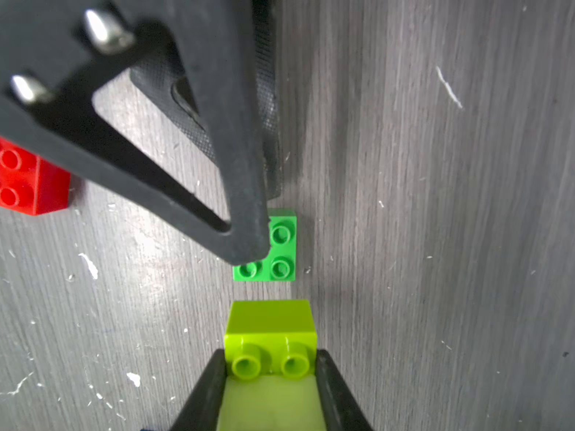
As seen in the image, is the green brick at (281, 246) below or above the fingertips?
above
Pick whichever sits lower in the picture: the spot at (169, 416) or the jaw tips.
the spot at (169, 416)
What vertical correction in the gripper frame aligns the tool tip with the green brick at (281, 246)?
up 0.9 in
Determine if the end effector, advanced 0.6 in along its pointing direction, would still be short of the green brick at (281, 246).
yes
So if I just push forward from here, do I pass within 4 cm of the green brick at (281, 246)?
yes
